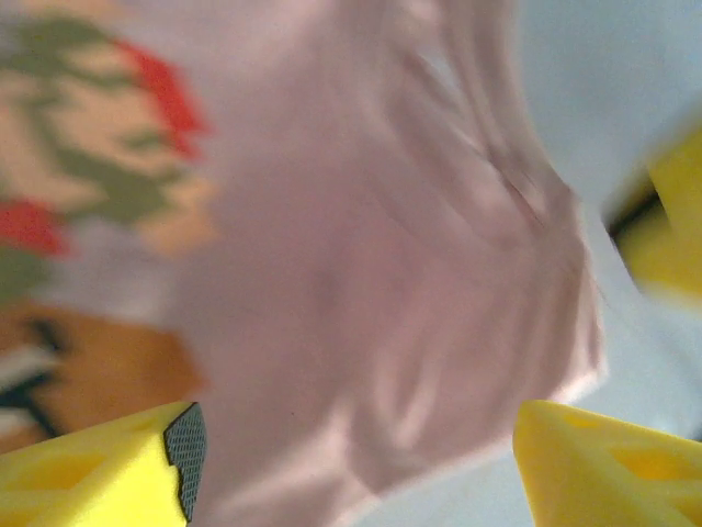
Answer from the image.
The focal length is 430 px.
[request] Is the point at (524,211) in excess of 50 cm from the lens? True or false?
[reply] false
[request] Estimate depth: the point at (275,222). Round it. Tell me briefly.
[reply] It's about 17 cm away.
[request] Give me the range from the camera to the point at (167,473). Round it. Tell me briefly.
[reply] I'd say 8 cm.
